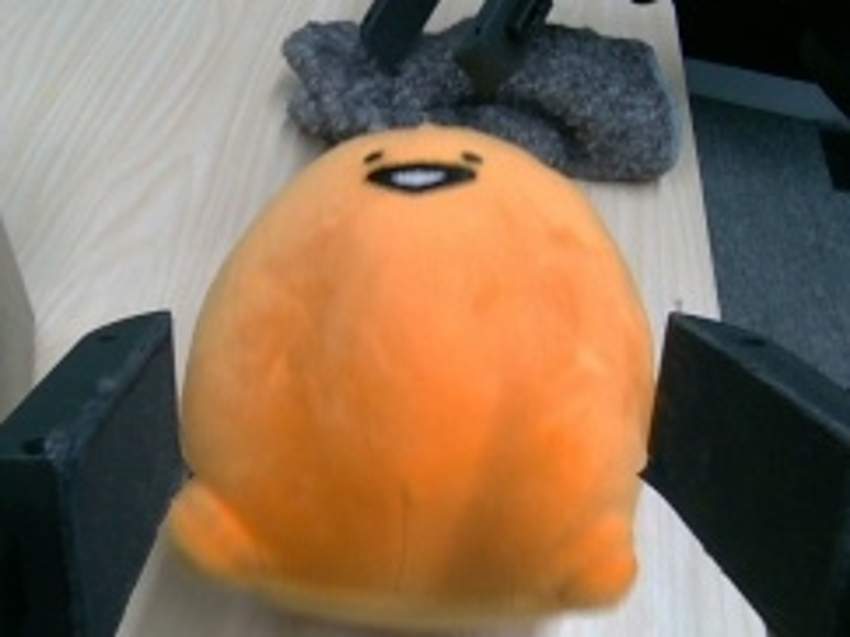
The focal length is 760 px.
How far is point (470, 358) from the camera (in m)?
0.17
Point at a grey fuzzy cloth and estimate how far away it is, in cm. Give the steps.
Position in the image: (582, 106)
Endpoints: (289, 61), (677, 117)
Size in the image = √((677 − 289)² + (117 − 61)²) = 392 px
Real size ≈ 17.8 cm
Depth = focal length × real size / size in the image = 760 × 17.8 / 392 = 34.5 cm
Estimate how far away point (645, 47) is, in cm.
35.2
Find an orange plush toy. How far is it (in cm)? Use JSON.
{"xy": [418, 372], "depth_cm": 16.4}
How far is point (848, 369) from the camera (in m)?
1.07
